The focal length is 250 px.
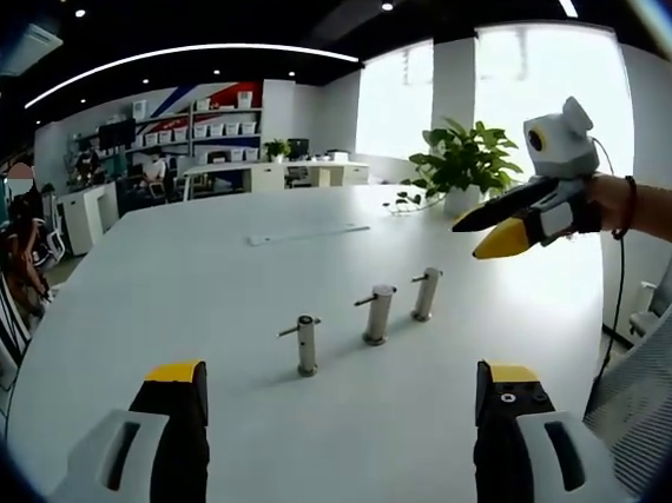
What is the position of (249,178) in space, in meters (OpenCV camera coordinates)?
(-1.046, -0.886, 2.800)

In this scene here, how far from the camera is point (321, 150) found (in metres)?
5.421

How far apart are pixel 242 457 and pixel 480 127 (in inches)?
39.07

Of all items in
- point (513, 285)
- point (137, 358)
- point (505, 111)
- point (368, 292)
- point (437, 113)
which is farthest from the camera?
point (437, 113)

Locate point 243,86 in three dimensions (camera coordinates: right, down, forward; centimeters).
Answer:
(-200.5, -359.6, 428.2)

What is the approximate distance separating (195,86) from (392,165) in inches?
176.22

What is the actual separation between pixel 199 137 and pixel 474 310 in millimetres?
5261

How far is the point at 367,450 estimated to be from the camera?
14.0 centimetres

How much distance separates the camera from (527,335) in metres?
0.250

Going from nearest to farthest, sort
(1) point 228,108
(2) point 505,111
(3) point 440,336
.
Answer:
1. (3) point 440,336
2. (2) point 505,111
3. (1) point 228,108

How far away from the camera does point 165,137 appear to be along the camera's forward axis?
3733 mm

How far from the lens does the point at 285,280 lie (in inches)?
14.37

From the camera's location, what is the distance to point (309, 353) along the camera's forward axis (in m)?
0.199

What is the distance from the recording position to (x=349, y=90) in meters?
4.190

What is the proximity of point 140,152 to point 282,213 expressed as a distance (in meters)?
5.077

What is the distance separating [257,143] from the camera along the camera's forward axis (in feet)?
15.403

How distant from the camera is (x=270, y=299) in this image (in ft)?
1.048

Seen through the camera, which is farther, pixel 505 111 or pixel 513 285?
pixel 505 111

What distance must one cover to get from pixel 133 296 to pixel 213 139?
5.065 metres

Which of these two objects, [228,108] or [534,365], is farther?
[228,108]

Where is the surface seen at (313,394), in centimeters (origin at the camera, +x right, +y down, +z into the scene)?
(-2.0, 12.3, 19.0)

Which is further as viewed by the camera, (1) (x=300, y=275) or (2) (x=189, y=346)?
(1) (x=300, y=275)

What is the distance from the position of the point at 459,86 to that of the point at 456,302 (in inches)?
115.73
